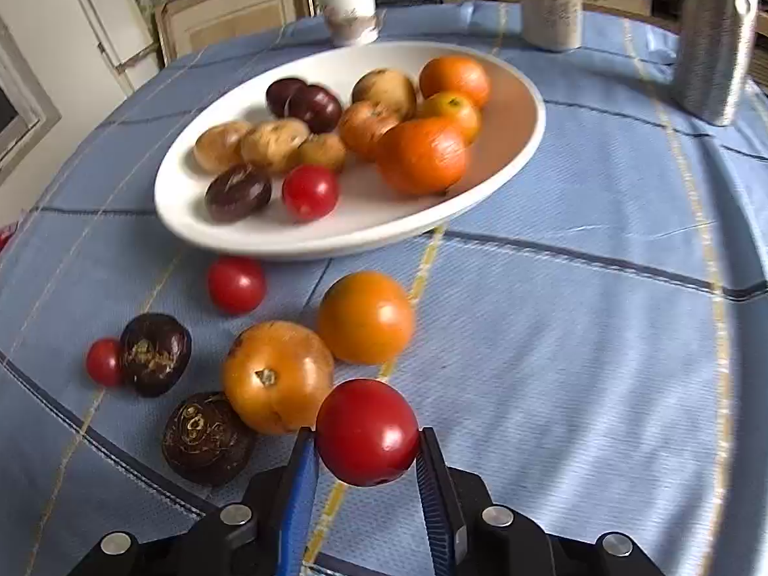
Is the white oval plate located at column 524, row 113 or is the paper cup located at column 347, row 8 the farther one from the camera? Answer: The paper cup.
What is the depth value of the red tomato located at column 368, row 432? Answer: 112 millimetres.
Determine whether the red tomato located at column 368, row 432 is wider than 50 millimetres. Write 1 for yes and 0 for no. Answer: 0
